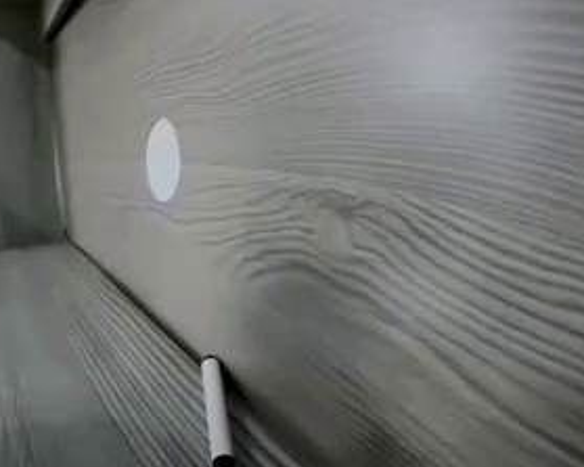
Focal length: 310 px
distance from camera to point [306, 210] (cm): 10.7
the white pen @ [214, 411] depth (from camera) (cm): 11.7
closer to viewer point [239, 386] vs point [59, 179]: point [239, 386]
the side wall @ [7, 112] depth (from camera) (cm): 31.4
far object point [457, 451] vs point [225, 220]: point [225, 220]
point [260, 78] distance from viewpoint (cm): 11.6
